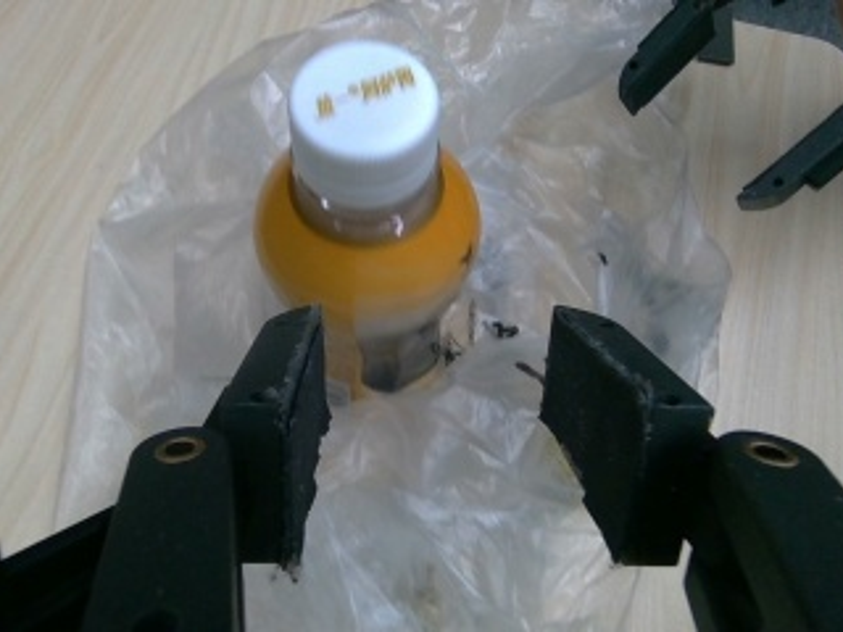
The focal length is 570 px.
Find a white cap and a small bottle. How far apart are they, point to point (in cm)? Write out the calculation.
White cap: at (364, 88), depth ≈ 11.0 cm
Small bottle: at (364, 214), depth ≈ 12.1 cm
Difference in the image plane ≈ 2.2 cm
Depth difference = 12.1 - 11.0 = 1.1 cm
Total distance = √(difference in the image plane² + depth difference²) = √(2.2² + 1.1²) = 2.5 cm
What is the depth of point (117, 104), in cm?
31.1
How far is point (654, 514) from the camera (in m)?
0.075
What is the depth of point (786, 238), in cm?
29.2
